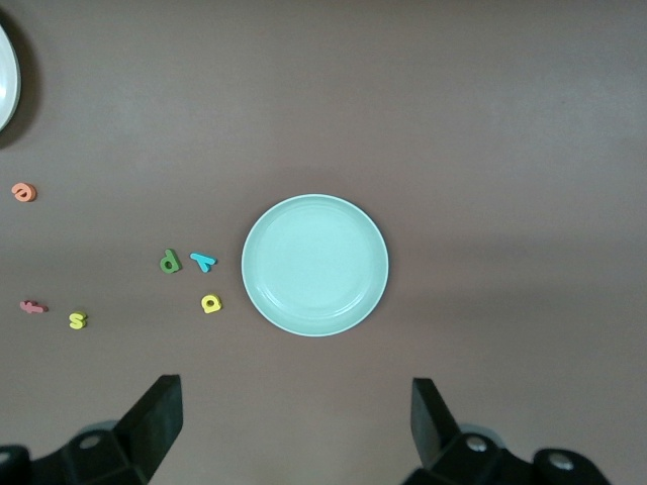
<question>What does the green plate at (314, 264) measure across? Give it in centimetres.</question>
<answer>20</answer>
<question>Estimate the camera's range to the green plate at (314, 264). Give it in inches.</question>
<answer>22</answer>
